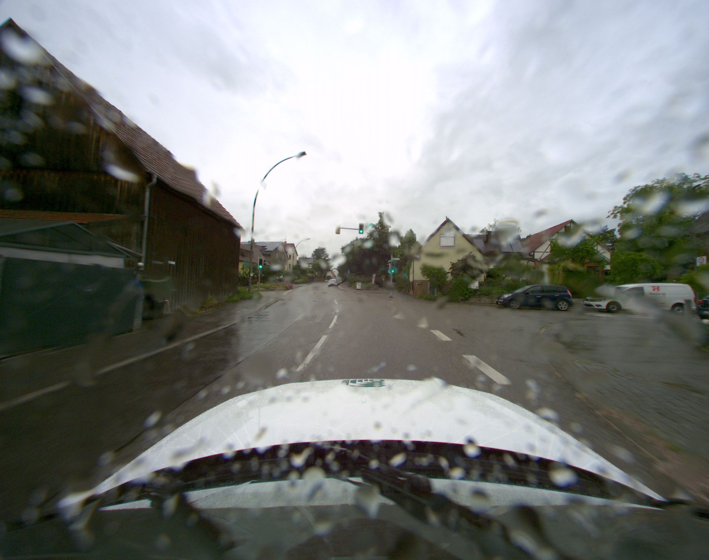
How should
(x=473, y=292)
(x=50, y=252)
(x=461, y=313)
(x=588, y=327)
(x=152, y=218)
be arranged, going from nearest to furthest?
(x=50, y=252), (x=588, y=327), (x=152, y=218), (x=461, y=313), (x=473, y=292)

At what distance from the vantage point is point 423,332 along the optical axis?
795cm

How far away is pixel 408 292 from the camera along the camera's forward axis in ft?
103

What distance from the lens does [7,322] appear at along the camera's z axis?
4533mm

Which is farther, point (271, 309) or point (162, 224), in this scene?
point (271, 309)

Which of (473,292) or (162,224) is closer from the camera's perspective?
(162,224)

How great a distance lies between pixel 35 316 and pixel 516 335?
10.8 meters

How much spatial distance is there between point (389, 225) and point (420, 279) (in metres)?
20.1

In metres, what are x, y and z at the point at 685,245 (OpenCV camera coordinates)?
(27.81, -2.78, 22.67)

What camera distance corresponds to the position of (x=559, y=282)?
1966 cm

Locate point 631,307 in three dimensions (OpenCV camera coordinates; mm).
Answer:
(16023, 1666, 15608)

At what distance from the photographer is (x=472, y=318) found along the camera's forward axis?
11.3m

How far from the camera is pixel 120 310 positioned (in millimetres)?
6636

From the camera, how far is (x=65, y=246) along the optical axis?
217 inches

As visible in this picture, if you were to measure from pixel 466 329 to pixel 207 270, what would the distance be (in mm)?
12688

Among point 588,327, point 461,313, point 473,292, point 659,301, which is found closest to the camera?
point 588,327

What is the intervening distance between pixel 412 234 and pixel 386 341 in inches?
2230

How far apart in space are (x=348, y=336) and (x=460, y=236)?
22522 millimetres

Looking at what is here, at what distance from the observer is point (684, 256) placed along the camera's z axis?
23.0 metres

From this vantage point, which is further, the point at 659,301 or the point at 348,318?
the point at 659,301

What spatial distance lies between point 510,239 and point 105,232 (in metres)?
35.4

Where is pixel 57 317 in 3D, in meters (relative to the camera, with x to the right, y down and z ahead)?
(-5.98, 0.75, 5.25)

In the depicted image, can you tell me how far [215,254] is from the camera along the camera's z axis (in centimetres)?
1446
